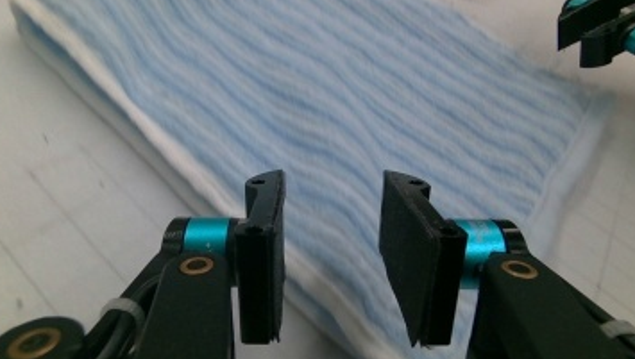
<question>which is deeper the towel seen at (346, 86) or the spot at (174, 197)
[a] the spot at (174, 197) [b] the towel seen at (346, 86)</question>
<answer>b</answer>
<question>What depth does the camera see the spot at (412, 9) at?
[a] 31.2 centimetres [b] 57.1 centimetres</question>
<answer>a</answer>
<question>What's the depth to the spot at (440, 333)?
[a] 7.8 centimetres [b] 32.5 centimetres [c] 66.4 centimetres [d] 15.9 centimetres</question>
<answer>a</answer>
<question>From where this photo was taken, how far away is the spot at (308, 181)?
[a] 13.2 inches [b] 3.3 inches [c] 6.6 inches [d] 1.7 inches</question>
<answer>c</answer>
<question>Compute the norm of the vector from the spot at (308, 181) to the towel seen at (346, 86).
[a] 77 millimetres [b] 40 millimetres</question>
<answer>a</answer>
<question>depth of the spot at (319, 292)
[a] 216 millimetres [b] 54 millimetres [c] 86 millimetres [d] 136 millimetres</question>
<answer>d</answer>
